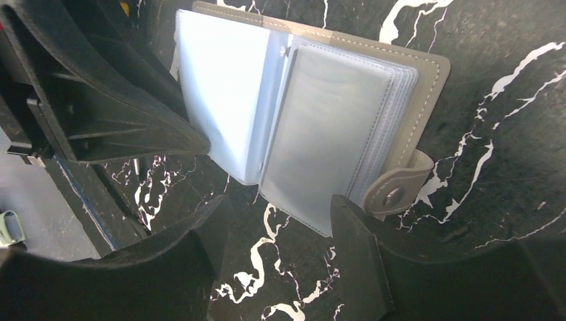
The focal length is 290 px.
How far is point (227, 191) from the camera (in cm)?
22.5
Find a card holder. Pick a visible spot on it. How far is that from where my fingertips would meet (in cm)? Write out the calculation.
Where the fingertips would meet: pixel (279, 200), depth ≈ 14.9 cm
Card holder: pixel (311, 98), depth ≈ 14.7 cm
Forward = object depth - fingertip depth = 14.7 - 14.9 = -0.2 cm
Right of the fingertips ≈ 1.6 cm
Down from the fingertips ≈ -5.2 cm
Total distance = √(forward² + right² + down²) = √((-0.2)² + 1.6² + (-5.2)²) = 5.4 cm
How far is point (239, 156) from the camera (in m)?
0.18
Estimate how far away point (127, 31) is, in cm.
16.4
